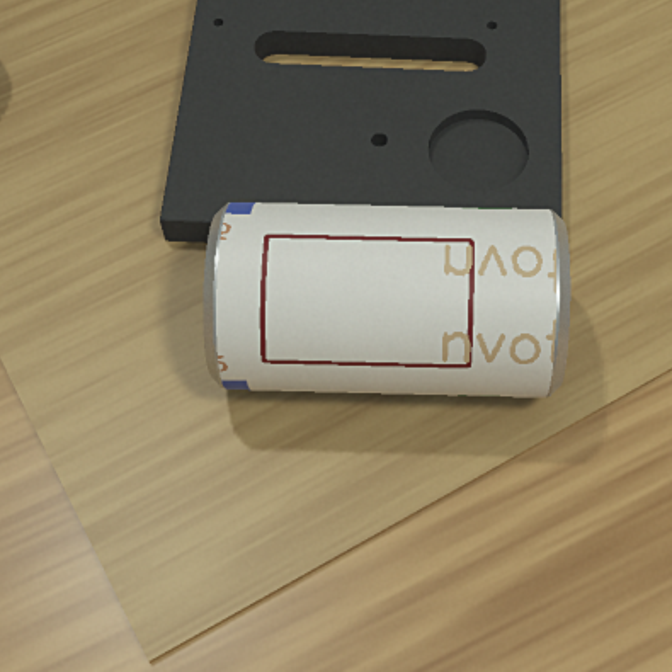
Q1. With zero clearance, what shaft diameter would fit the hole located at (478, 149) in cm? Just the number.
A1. 4.0

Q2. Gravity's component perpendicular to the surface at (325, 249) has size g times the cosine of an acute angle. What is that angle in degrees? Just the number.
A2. 0

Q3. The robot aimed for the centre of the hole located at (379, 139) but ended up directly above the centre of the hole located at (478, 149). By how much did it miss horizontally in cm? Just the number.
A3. 3.9

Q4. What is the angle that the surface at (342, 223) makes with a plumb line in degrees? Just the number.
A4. 68

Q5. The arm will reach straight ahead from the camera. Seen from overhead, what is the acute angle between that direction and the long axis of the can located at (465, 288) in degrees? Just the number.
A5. 83

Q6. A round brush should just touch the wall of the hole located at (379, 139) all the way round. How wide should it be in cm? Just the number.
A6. 0.7

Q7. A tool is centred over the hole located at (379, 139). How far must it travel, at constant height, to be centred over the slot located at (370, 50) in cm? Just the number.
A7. 4.6

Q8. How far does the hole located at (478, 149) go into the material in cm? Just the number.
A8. 0.6

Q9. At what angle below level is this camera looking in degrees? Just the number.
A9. 62

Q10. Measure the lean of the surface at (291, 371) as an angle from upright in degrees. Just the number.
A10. 10

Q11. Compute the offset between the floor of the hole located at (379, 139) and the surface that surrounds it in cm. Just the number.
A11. 0.8

